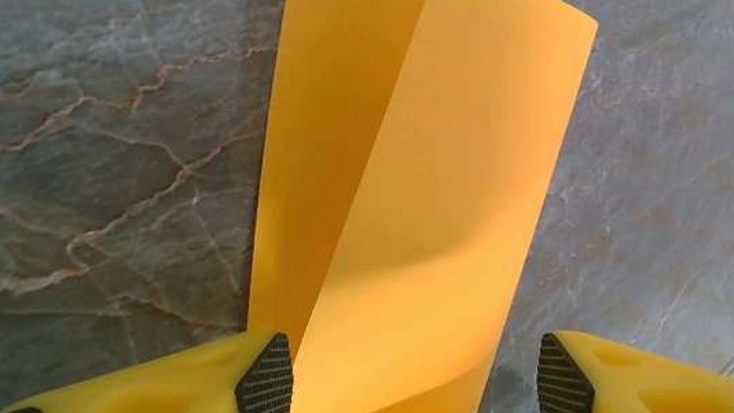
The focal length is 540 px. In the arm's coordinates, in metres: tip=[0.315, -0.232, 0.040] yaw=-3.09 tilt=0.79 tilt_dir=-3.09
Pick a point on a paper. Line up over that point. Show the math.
Paper: pixel (421, 108)
Going straight down, the gripper lands at: (320, 284)
Offset right in the image ≈ 0.029 m
Offset up in the image ≈ 0.031 m
Image right, in the arm's axes = (cos(yaw), sin(yaw)) = (cos(-3.09), sin(-3.09)) = (-0.999, -0.052)
Image up, in the arm's axes = (-sin(yaw), cos(yaw)) = (0.052, -0.999)
Move = offset right · image right + offset up · image up = 0.029 · (-0.999, -0.052) + 0.031 · (0.052, -0.999) = (-0.027, -0.032) m
Goal = tip + move = (0.315, -0.232) + (-0.027, -0.032) = (0.288, -0.264) m
Distance to move = √((-0.027)² + (-0.032)²) = 0.042 m
Lined up before the move (within 0.02 m)? 0.042 ≥ 0.02, so no
